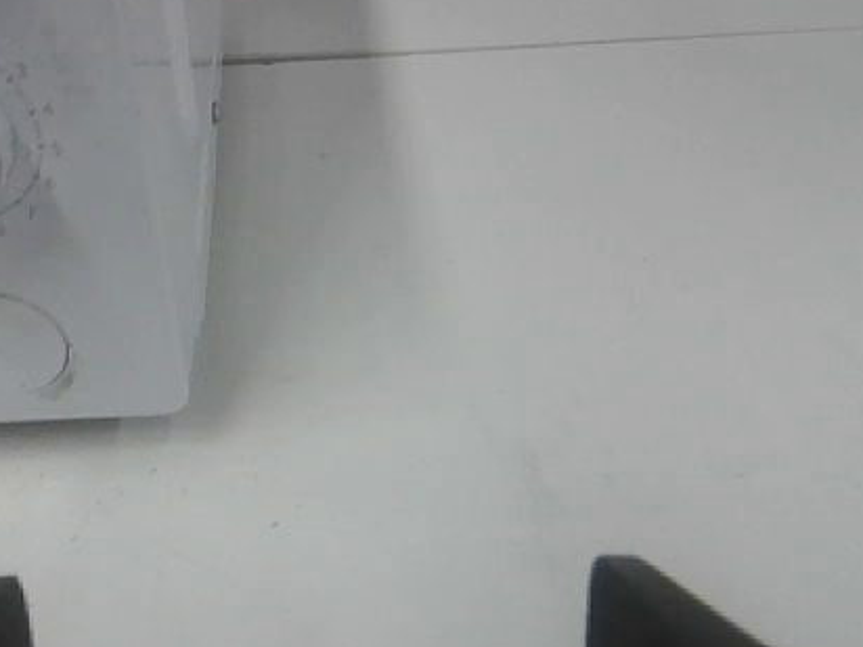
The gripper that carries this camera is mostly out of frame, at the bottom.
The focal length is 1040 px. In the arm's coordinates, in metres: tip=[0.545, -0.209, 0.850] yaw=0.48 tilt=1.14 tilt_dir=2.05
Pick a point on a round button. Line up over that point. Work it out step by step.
Round button: at (1, 342)
Where the gripper would land: below the image
Gap right in the image: about -0.070 m
Gap up in the image: about 0.131 m
Image right, in the arm's axes = (cos(yaw), sin(yaw)) = (cos(0.48), sin(0.48)) = (0.887, 0.462)
Image up, in the arm's axes = (-sin(yaw), cos(yaw)) = (-0.462, 0.887)
Move = gap right * image right + gap up * image up = -0.070 * (0.887, 0.462) + 0.131 * (-0.462, 0.887) = (-0.123, 0.084) m
Target = tip + move = (0.545, -0.209) + (-0.123, 0.084) = (0.422, -0.125) m
Length of the move = sqrt((-0.123)^2 + 0.084^2) = 0.149 m
Already lined up (within 0.02 m)? 0.149 >= 0.02, so no
